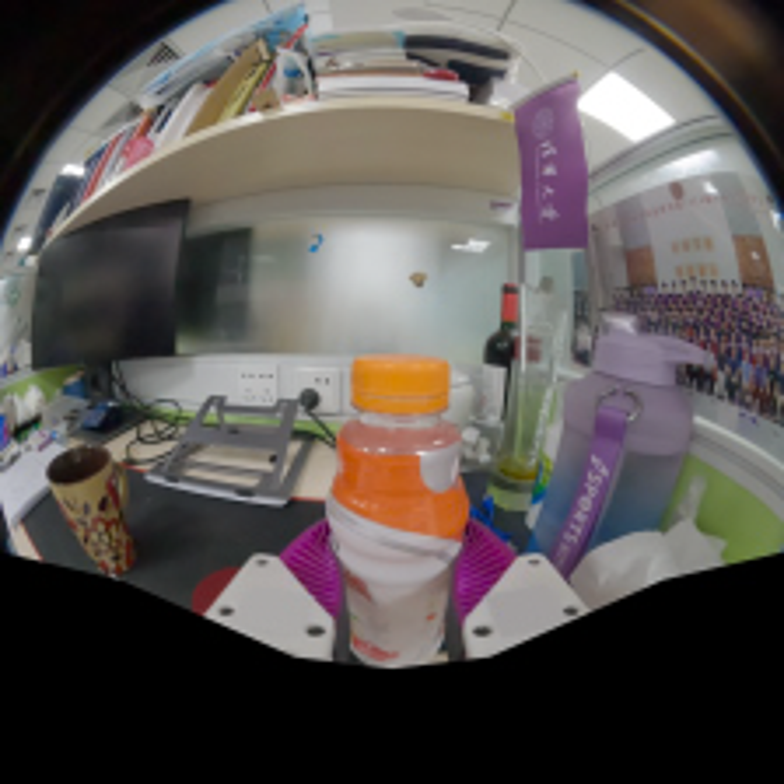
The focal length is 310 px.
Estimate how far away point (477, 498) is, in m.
0.358
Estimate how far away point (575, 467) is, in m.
0.176
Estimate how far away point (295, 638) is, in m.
0.054
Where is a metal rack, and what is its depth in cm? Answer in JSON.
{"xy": [222, 456], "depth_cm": 42.6}
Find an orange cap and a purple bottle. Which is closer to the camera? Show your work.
Orange cap: at (400, 386), depth ≈ 9.4 cm
Purple bottle: at (617, 439), depth ≈ 12.8 cm
Depths: 9.4 < 12.8
Closer to the camera: orange cap
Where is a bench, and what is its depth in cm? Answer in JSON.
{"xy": [211, 516], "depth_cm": 27.6}
